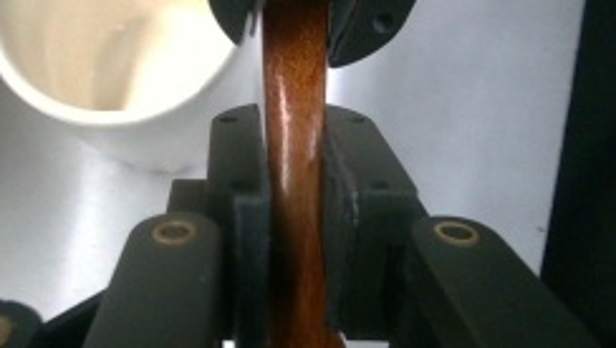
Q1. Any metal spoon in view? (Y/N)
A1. N

Q2. Give the pixel coordinates of the brown wooden spoon.
A2. <294, 142>

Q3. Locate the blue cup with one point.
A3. This image doesn't seem to have a blue cup in it.

Q4. Is a small white cup visible? (Y/N)
A4. Y

Q5. whether the spot at pixel <208, 44> is farther from the viewer than the spot at pixel <150, 273>
(Y/N)
A5. Y

